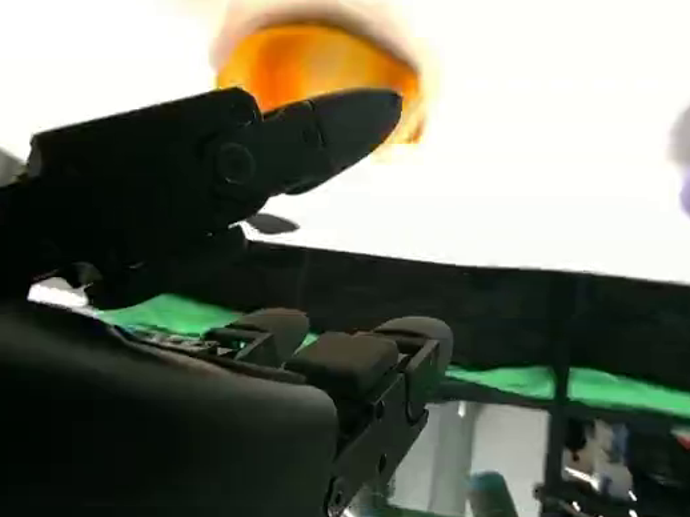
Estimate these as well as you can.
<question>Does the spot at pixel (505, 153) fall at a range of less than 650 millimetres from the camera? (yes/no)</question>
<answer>Yes.</answer>
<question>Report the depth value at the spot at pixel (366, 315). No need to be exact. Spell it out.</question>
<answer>Eight hundred seventy-four millimetres.</answer>
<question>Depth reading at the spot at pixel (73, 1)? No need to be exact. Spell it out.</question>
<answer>Two hundred twenty-five millimetres.</answer>
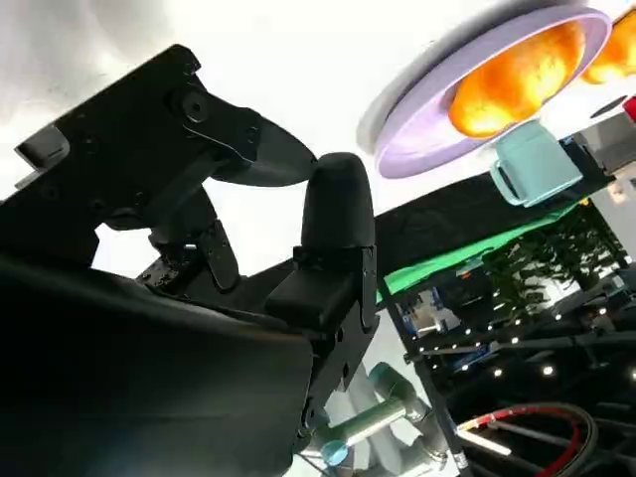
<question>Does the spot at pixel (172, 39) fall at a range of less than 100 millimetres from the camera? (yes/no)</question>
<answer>No.</answer>
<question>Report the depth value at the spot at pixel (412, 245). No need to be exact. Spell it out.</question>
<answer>Nine hundred sixty-one millimetres.</answer>
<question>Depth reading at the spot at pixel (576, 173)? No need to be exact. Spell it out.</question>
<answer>Four hundred eighty-five millimetres.</answer>
